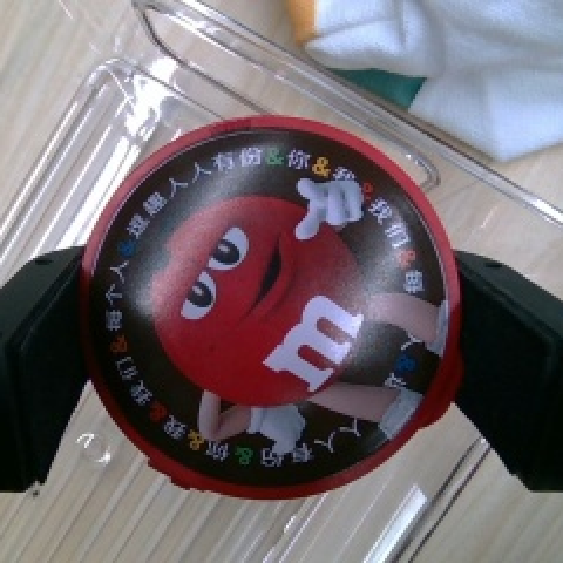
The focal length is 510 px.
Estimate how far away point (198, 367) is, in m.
0.078
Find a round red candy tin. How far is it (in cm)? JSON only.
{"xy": [268, 275], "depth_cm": 7.6}
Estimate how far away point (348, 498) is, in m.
0.181
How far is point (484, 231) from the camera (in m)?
0.176
